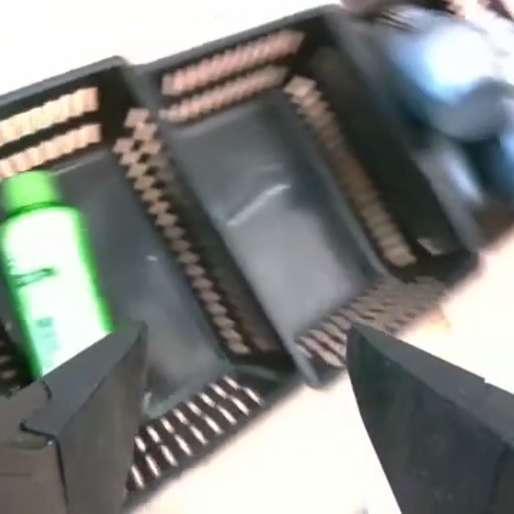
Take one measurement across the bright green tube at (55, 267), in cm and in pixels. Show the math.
Real size ≈ 3.5 cm
Edge pixels: (8, 281), (90, 258)
Size in pixels = √((90 - 8)² + (281 - 258)²) = 85 px
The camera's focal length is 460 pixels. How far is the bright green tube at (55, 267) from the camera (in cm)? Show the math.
Distance = focal length · real size / size in pixels = 460 · 3.5 / 85 = 18.9 cm
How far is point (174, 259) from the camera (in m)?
0.23
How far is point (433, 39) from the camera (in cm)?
21.8
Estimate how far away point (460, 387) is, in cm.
7.3
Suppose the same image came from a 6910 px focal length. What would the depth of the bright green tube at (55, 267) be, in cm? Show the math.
Distance = focal length · real size / size in pixels = 6910 · 3.5 / 85 = 284.5 cm
